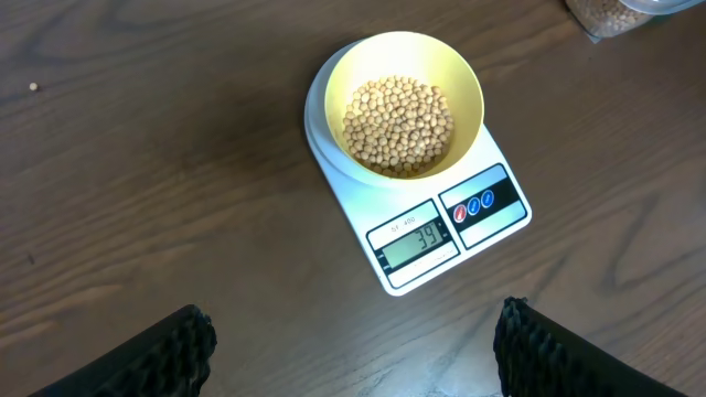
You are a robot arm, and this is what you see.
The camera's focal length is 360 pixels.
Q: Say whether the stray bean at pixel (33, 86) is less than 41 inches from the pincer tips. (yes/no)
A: yes
